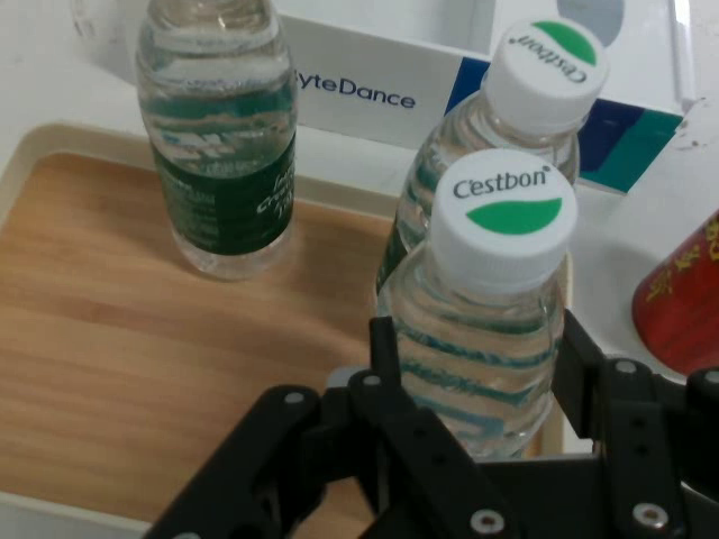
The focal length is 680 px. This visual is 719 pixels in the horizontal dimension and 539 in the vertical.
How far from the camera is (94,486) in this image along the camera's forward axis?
0.285m

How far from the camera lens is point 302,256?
13.82 inches

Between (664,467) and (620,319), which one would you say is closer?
(664,467)

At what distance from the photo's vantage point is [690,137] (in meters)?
0.434

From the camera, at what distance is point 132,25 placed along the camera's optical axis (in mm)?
367

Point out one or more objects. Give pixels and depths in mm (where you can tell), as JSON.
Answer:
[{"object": "shallow light-wood tray", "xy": [136, 338], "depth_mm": 318}, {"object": "white-and-green cap", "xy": [502, 241]}, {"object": "red drink can", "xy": [685, 304], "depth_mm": 312}]

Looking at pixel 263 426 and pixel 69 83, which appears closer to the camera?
pixel 263 426

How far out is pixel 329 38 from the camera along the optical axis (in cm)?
34.8

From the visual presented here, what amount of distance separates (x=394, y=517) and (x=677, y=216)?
352mm

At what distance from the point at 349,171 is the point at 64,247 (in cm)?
15.5

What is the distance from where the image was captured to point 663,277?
32.9 cm

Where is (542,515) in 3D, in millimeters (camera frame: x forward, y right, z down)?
(105, 28, 38)

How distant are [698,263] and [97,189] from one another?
0.959ft

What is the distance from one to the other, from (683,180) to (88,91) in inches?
13.88

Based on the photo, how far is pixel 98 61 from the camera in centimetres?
39.7

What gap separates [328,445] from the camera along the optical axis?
137mm

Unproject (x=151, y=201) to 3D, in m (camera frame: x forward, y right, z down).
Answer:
(0.355, -0.109, -0.035)

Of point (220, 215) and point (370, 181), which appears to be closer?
point (220, 215)
